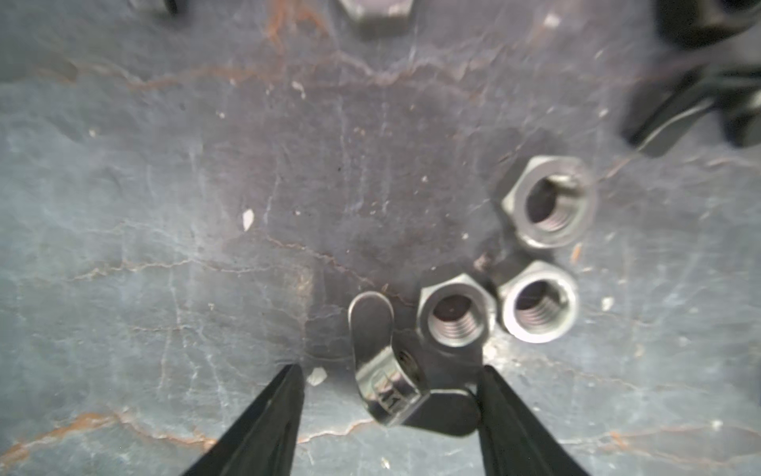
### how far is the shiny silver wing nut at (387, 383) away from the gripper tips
Around 0.4 in, I'd say.

